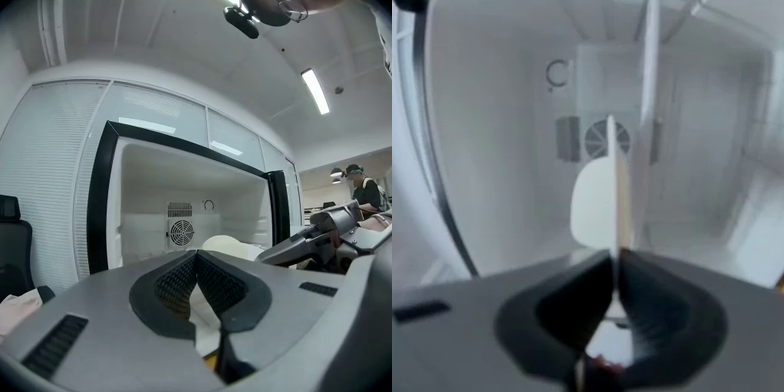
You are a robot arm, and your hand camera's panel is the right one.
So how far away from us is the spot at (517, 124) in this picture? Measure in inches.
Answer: 10.5 inches or so.
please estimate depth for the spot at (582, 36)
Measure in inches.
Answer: 8.1 inches.
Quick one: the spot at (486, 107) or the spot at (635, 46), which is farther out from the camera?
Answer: The spot at (635, 46) is deeper.
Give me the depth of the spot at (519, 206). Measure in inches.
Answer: Maybe 11.7 inches.
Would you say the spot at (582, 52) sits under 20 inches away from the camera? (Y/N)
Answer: Y
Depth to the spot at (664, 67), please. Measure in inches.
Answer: 9.2 inches.
